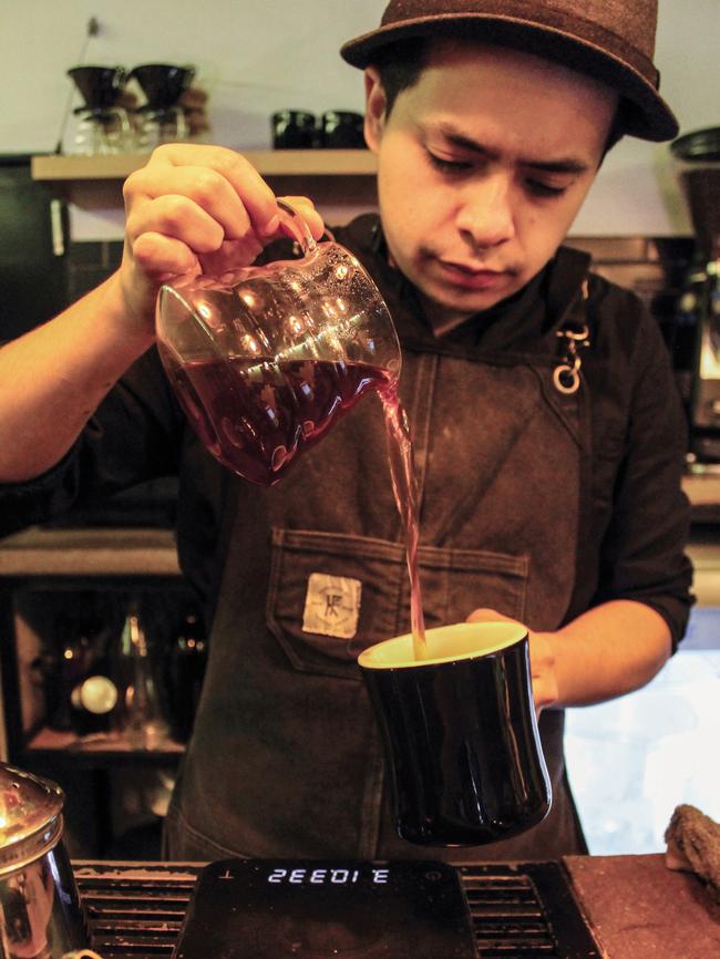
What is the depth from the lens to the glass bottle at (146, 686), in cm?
207.0
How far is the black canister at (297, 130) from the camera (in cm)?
217.8
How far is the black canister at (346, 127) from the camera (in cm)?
216.0
